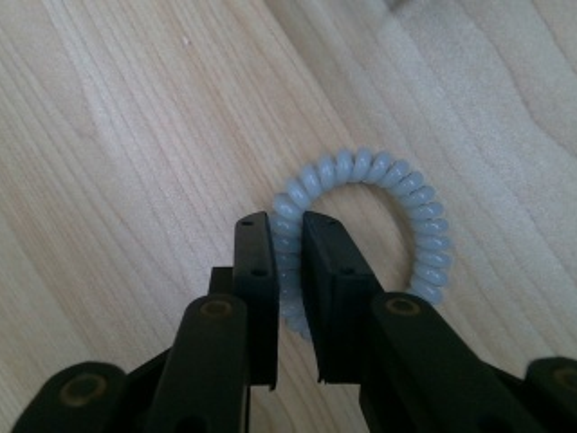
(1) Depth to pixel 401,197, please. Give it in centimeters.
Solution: 9.7
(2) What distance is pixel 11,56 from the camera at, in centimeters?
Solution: 10.7
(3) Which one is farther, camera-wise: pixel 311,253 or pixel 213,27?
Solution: pixel 213,27
